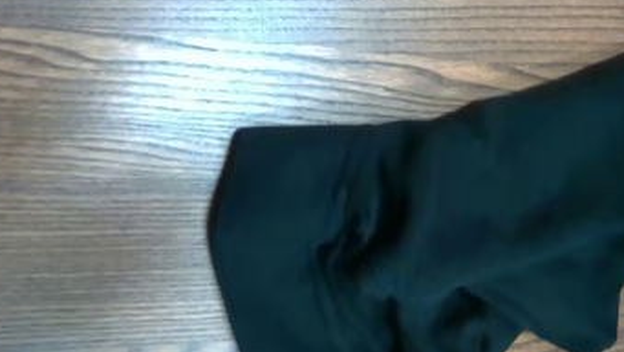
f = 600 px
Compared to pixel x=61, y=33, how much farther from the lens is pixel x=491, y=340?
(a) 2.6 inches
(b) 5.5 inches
(a)
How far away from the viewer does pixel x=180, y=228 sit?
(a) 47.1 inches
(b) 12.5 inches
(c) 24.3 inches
(b)
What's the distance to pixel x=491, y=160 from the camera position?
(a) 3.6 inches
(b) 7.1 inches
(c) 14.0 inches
(c)
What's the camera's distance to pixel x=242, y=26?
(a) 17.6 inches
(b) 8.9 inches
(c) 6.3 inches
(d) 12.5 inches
(d)
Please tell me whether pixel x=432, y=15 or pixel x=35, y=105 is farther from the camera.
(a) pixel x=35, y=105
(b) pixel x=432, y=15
(b)
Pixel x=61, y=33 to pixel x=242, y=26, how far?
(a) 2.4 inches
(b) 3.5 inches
(b)
